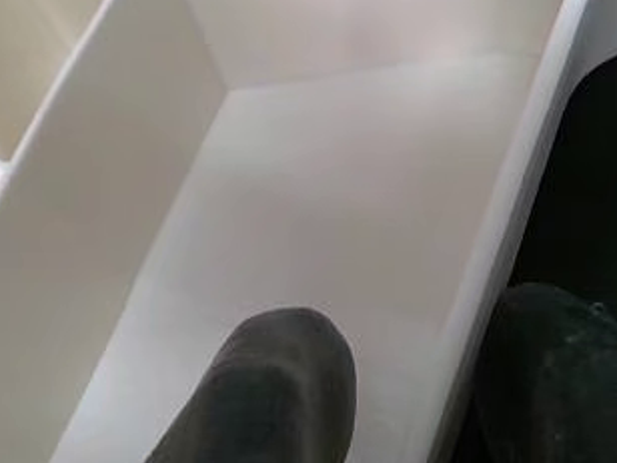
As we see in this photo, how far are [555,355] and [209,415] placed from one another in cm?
3.2

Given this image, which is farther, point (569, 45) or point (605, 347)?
point (569, 45)

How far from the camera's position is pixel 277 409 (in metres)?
0.07

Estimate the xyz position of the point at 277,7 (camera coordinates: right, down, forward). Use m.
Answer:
(-0.005, -0.039, 0.143)

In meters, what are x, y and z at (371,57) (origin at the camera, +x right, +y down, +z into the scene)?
(0.012, -0.031, 0.149)

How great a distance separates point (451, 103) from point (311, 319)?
0.07 meters

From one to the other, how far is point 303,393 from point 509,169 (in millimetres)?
53

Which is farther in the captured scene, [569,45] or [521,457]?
[569,45]

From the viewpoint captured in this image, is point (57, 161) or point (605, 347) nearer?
point (605, 347)

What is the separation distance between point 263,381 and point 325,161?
0.272 ft

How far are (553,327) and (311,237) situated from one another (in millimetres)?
71

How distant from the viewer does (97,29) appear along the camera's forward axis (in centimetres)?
13.8

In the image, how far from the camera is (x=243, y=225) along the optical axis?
14.6 cm

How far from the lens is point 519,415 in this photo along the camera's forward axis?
0.245ft

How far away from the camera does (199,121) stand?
0.510 ft

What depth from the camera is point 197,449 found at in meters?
0.07

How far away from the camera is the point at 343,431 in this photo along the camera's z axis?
79 mm

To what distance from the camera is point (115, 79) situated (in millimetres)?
141

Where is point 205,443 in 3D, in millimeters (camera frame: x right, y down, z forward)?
(-8, 17, 65)

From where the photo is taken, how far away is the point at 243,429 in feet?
0.21
